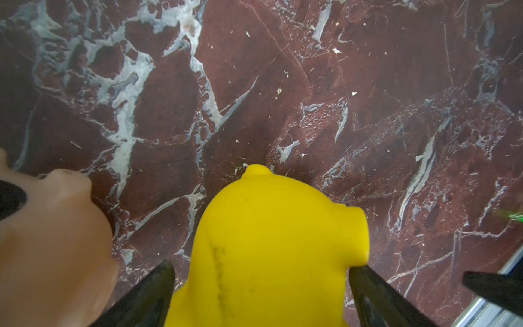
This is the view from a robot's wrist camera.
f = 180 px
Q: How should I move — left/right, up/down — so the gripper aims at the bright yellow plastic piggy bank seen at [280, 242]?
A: Right by 9 millimetres / up by 18 millimetres
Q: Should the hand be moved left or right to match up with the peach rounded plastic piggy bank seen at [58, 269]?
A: Left
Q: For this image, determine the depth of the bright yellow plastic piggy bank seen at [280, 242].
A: 86 millimetres
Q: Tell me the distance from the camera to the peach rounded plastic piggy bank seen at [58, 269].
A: 92 millimetres
